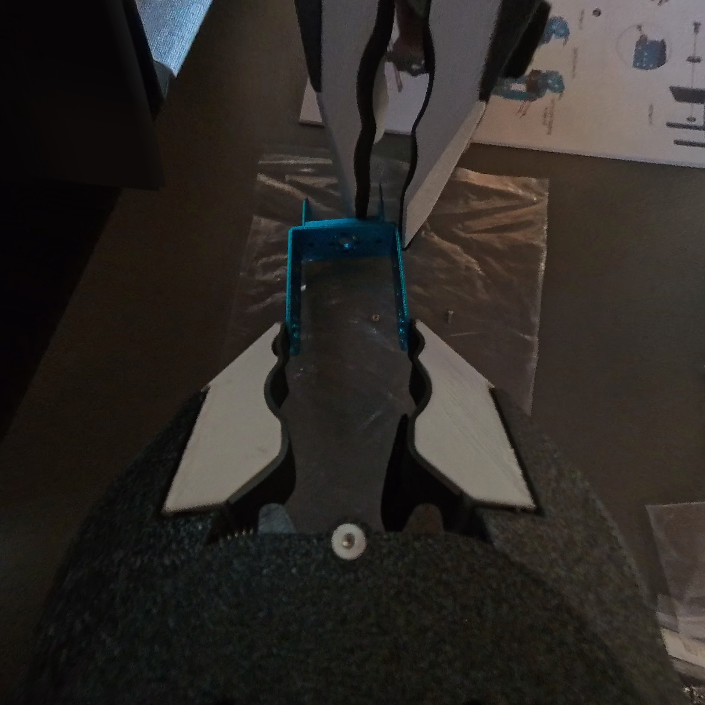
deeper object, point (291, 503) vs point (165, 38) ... Point (165, 38)
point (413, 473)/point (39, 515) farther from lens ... Point (39, 515)
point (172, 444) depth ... 74 mm
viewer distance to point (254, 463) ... 69 mm
